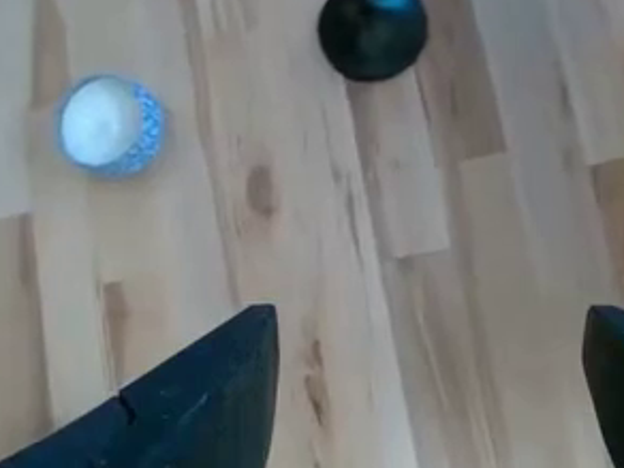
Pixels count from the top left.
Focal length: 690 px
Can you tell whether the blue-patterned tealight is broader than 100 mm? Write 1 for yes and 0 for no.
0

